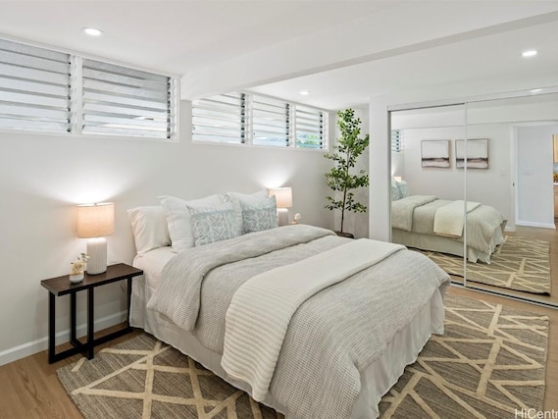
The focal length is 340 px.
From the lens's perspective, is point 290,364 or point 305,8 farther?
point 305,8

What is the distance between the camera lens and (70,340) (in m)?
2.82

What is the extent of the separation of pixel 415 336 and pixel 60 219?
2876 millimetres

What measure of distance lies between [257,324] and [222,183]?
7.85 ft

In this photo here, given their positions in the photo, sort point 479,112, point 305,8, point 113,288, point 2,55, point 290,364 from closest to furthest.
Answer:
point 290,364 → point 305,8 → point 2,55 → point 113,288 → point 479,112

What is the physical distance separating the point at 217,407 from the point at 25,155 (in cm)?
226

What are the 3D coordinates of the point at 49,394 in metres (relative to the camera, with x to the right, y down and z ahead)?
(-1.44, 1.17, 2.17)

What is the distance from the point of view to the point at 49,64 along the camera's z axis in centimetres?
275

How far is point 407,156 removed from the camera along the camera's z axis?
428 centimetres

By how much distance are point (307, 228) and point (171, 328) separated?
1.56 m

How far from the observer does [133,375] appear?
2.34 metres

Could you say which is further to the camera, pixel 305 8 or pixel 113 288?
pixel 113 288

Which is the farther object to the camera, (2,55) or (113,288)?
(113,288)

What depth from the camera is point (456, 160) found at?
3.92 m

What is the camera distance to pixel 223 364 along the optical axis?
196 cm

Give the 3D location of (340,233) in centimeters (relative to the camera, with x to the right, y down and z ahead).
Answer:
(94, 36, 522)

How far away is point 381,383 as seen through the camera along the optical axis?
2.02 m

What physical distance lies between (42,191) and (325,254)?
2.24 metres

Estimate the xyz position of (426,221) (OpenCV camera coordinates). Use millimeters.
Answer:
(1809, 145, 4198)

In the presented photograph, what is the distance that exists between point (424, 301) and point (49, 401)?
2.47 m

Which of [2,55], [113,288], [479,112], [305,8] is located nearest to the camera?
[305,8]

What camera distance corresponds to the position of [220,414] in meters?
1.96

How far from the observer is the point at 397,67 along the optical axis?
3256 mm
